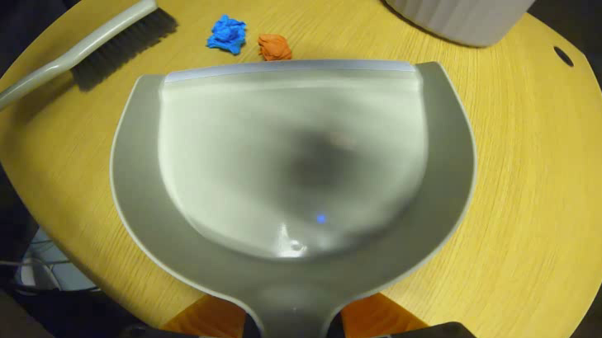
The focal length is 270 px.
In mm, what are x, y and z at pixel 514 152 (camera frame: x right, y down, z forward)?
(213, -15, 199)

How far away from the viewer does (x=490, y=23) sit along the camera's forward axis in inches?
7.40

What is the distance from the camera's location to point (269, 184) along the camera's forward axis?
0.161 meters

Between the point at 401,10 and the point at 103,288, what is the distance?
44.1 centimetres

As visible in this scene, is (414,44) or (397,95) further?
(414,44)

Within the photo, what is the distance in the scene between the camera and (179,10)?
0.251 meters

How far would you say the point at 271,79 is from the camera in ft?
0.539

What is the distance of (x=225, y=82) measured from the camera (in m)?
0.165

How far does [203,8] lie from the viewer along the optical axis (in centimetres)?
25.1

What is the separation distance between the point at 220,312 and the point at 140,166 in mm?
110

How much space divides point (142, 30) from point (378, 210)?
0.290 m

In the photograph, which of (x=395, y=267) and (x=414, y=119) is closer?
(x=395, y=267)

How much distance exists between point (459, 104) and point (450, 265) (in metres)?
0.132

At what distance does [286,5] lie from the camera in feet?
0.828

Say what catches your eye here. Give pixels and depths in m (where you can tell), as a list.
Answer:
- small grey broom (80, 57): 0.160 m
- wooden desktop (530, 185)
- grey dustpan (291, 160): 0.164 m

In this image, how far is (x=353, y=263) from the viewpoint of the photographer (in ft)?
0.440

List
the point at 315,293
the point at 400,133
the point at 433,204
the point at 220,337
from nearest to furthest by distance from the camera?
the point at 220,337 → the point at 315,293 → the point at 433,204 → the point at 400,133

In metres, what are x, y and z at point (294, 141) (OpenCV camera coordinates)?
(-0.004, -0.020, 0.165)
